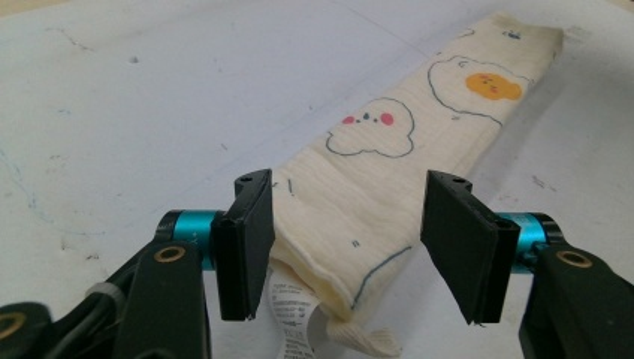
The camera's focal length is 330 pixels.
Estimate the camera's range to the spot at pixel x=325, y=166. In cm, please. 16.4 centimetres
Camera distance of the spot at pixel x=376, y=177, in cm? 16.0 centimetres
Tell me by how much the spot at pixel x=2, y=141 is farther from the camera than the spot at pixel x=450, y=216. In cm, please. 8.5 centimetres
